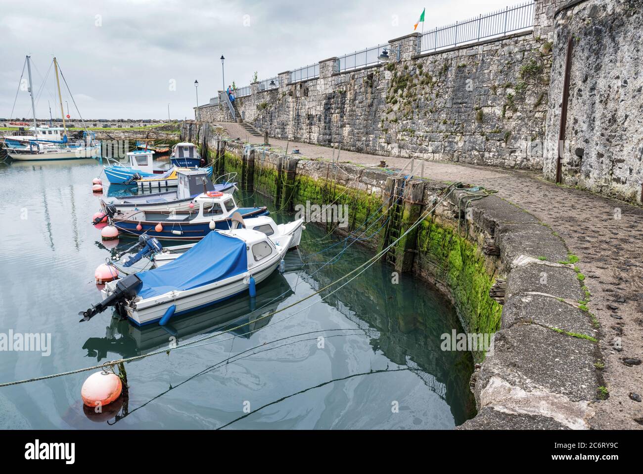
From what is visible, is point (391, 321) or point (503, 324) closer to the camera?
point (503, 324)

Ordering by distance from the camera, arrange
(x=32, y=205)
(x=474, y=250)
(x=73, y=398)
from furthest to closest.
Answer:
1. (x=32, y=205)
2. (x=474, y=250)
3. (x=73, y=398)

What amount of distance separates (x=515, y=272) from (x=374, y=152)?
47.8ft

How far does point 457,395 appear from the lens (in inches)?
246

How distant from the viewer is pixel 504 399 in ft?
9.37

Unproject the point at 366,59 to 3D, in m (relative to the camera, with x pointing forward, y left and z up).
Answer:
(19.61, -2.13, 8.47)

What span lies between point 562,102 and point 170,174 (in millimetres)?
19019

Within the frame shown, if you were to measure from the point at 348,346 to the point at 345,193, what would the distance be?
712cm

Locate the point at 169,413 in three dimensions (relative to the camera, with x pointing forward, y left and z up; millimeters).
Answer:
(6109, 2253, -2616)

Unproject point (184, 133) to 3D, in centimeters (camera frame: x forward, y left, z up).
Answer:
(4225, 1405, 1062)

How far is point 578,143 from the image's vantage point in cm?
905

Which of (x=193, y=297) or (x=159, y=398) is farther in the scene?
(x=193, y=297)

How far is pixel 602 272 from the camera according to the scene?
14.9 ft

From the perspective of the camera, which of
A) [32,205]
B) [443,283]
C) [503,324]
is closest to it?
[503,324]

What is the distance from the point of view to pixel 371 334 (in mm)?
8375

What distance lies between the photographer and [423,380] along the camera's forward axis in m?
6.80

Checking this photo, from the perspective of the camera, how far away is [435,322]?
843 cm

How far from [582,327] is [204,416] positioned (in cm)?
503

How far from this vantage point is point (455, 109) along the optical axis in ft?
46.9

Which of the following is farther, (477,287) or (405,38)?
(405,38)

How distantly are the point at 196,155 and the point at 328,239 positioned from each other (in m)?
16.9

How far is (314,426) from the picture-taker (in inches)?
229
